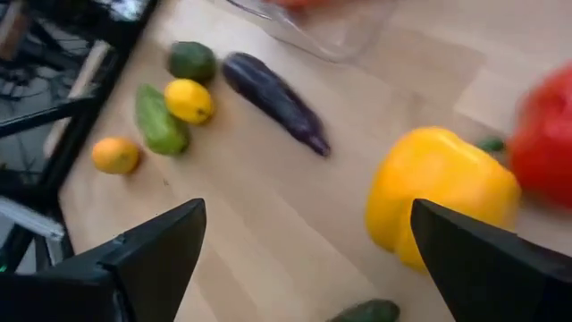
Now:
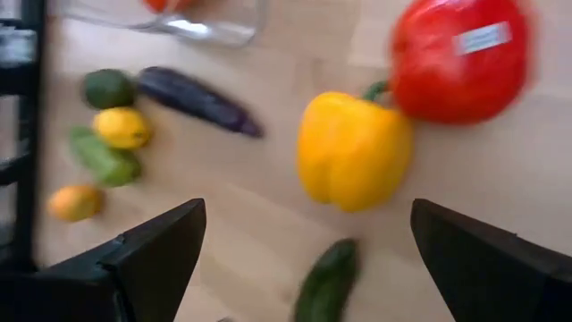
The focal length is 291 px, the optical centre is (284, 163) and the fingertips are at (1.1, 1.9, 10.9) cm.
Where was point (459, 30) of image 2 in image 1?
out of view
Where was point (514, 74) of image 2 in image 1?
out of view
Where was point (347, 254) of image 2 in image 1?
[387, 319]
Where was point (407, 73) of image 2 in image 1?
[550, 134]
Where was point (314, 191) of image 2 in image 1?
[377, 232]
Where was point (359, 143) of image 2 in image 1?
[462, 194]
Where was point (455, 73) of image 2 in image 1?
out of view
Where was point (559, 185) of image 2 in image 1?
out of view
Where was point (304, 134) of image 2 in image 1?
[391, 164]
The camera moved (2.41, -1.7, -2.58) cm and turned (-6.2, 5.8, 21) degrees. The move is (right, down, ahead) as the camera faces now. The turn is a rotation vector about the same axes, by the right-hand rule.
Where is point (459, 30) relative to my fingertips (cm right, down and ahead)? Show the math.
Match in image 1: out of view, so can't triangulate
Estimated depth ≈ 14.8 cm
Right of the camera = (x - centre x) * depth / focal length = (459 - 284) * 14.8 / 291 = 8.9 cm
Down from the camera = (y - centre y) * depth / focal length = (30 - 163) * 14.8 / 291 = -6.8 cm
Offset = (right, down, depth) - fingertips = (8.9, -6.8, 14.8) - (1.1, 1.9, 10.9) = (7.8, -8.7, 3.9) cm
Would closing now pinch that exact spot? no
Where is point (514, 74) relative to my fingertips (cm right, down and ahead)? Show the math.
Match in image 1: out of view, so can't triangulate
Estimated depth ≈ 15.4 cm
Right of the camera = (x - centre x) * depth / focal length = (514 - 284) * 15.4 / 291 = 12.2 cm
Down from the camera = (y - centre y) * depth / focal length = (74 - 163) * 15.4 / 291 = -4.7 cm
Offset = (right, down, depth) - fingertips = (12.2, -4.7, 15.4) - (1.1, 1.9, 10.9) = (11.1, -6.6, 4.5) cm
Would closing now pinch that exact spot? no
